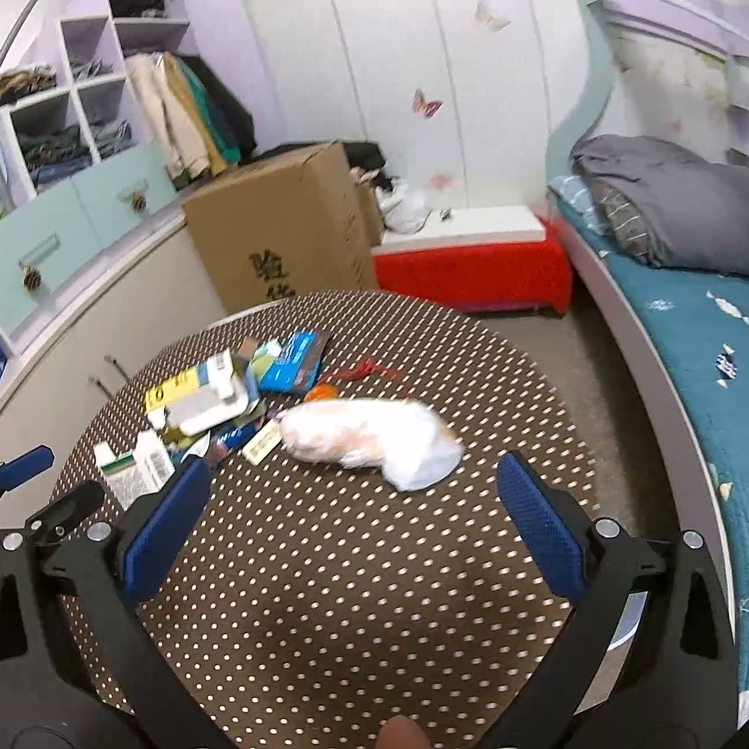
For a robot that picked up the carton @ column 135, row 469, which way would it carry it to reach the blue packet @ column 294, row 360, left or right in the frame?
right
Taking the carton @ column 135, row 469 as reference, does the plastic bag @ column 369, row 435 lie to the right or left of it in the picture?
right
Measured from the camera, is the blue packet @ column 294, row 360 farther or closer than the plastic bag @ column 369, row 435?
farther
Quick check: is the plastic bag @ column 369, row 435 more than 3 cm wide? Return a boolean.
true
